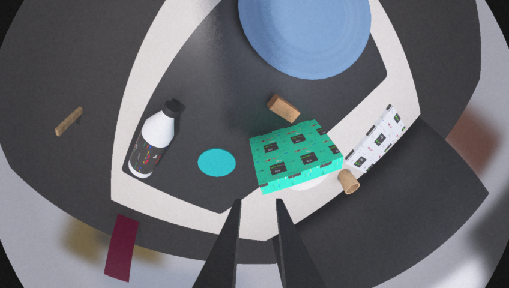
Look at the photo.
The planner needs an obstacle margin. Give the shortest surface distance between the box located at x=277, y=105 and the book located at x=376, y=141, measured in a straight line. 242 mm.
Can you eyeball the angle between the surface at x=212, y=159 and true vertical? 90 degrees.
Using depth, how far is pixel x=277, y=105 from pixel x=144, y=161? 269 mm.
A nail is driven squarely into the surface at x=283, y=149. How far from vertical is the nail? 90 degrees.
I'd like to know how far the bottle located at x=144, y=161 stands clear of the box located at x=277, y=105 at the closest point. 154 mm.
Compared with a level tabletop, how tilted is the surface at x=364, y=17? 21 degrees.
